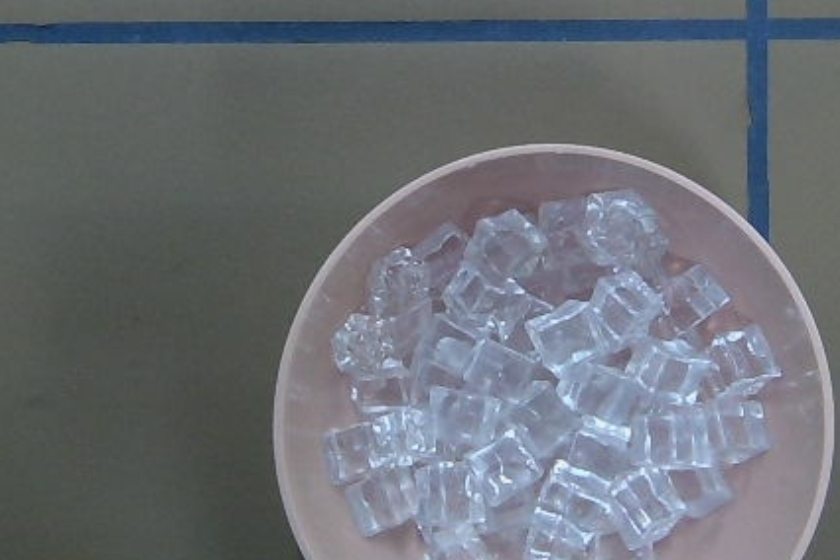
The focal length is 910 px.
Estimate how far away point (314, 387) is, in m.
0.355
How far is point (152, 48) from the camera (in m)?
0.428
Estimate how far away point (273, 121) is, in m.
0.427
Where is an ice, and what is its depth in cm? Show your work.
Position in the image: (385, 497)
Edge pixels: (351, 511), (413, 486)
Span in pixels = √((413 - 351)² + (511 - 486)²) = 67 px
Physical span ≈ 2.7 cm
Distance = focal length × physical span / span in pixels = 910 × 2.7 / 67 = 36.7 cm
